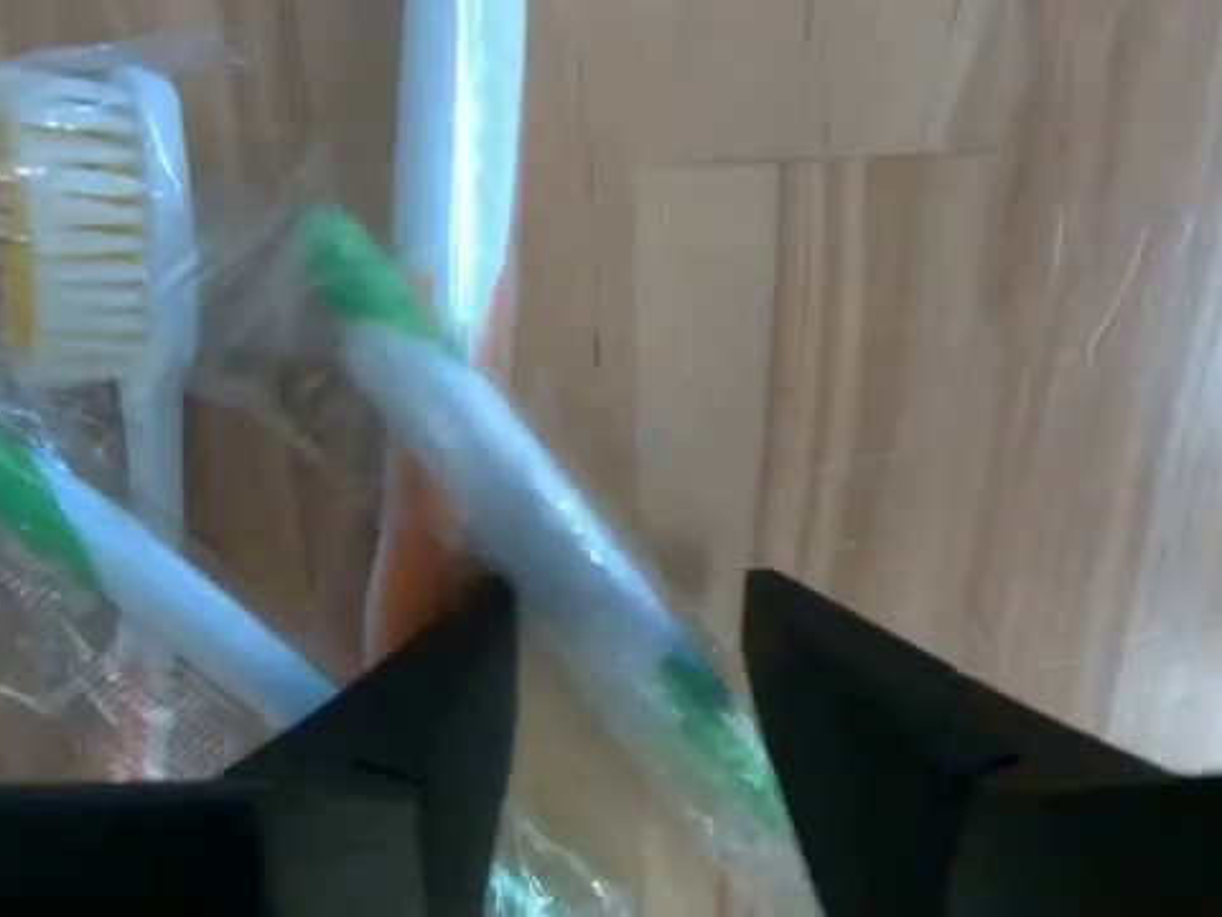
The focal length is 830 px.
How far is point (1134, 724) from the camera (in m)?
0.14
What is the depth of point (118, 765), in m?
0.11
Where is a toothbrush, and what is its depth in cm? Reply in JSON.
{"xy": [87, 149], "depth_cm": 8.6}
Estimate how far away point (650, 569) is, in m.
0.12
